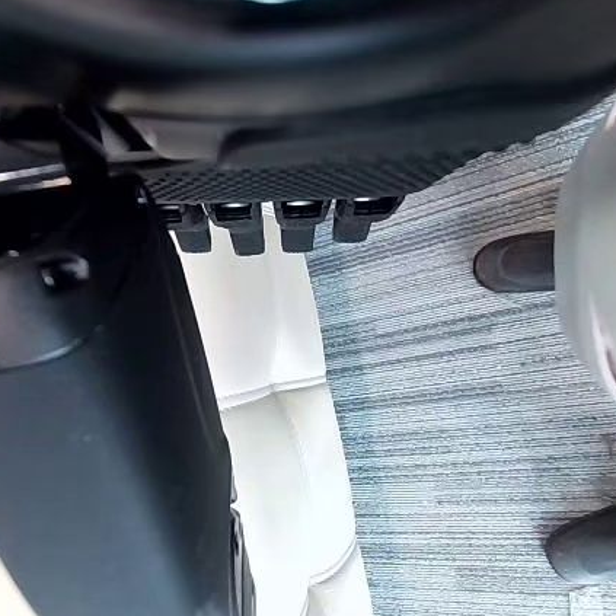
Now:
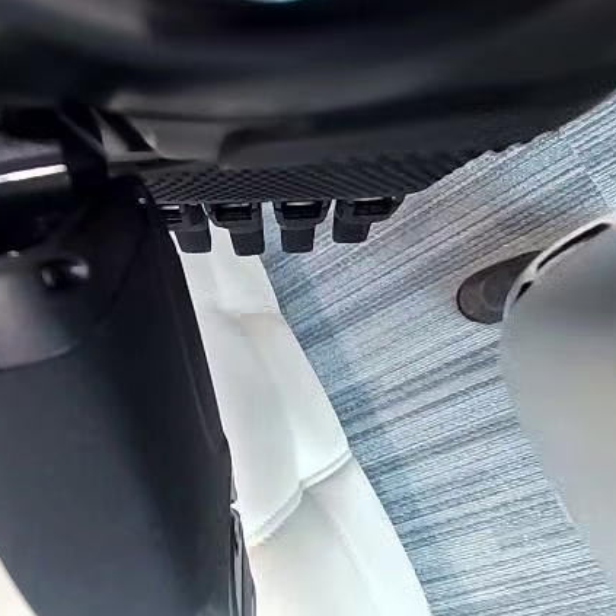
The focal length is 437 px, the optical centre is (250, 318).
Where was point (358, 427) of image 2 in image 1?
[339, 363]
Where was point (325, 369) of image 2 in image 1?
[324, 301]
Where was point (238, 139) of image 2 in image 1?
on the gripper
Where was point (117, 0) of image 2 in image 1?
on the gripper
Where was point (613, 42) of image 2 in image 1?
on the gripper
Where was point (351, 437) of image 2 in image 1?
[330, 371]
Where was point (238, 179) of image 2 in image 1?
on the gripper
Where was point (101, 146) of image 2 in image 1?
on the gripper
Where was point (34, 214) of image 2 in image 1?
on the gripper
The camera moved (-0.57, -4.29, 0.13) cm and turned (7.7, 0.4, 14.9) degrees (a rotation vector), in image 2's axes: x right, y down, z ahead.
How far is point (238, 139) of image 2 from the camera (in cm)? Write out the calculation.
Same point in image 1: it moves with the camera, so can't triangulate
Depth ≈ 5.1 cm
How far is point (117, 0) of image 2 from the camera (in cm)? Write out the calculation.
Same point in image 1: it moves with the camera, so can't triangulate
Depth ≈ 3.7 cm
